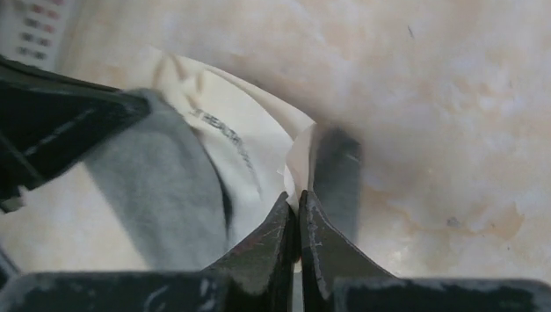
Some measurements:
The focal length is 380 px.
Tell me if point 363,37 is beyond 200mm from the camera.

yes

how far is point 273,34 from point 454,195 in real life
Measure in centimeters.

About 17.1cm, straight-line.

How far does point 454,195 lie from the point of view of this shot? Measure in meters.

0.210m, roughly.

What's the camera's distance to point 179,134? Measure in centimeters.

26.9cm.

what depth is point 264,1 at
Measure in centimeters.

I'd say 29.0cm.

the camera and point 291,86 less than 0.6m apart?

yes

